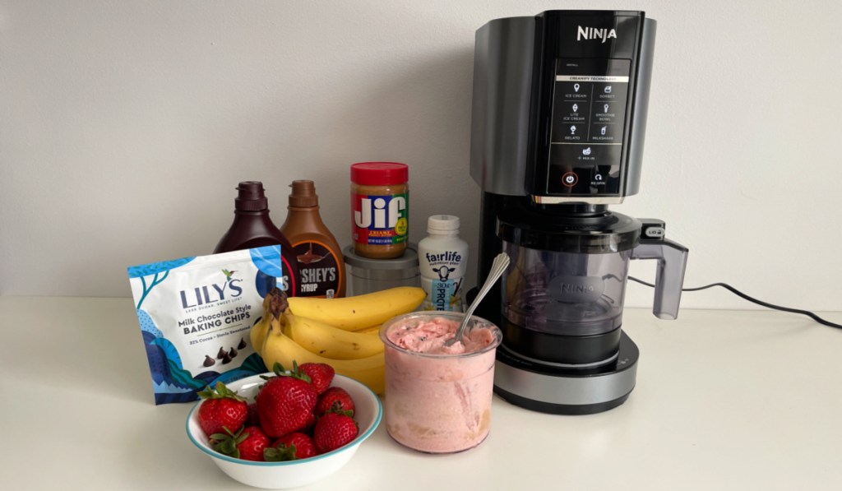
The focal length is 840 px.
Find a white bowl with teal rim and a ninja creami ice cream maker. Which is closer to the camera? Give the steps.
White bowl with teal rim: pixel (291, 467), depth: about 68.4 cm
Ninja creami ice cream maker: pixel (562, 202), depth: about 80.5 cm
Depths: 68.4 < 80.5
Closer: white bowl with teal rim
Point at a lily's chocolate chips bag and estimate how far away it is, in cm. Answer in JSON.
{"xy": [202, 317], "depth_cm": 83.5}
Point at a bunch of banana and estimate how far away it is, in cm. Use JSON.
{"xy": [330, 330], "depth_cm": 85.8}
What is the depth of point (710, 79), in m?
1.02
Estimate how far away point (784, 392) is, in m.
0.87
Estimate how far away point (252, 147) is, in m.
1.05
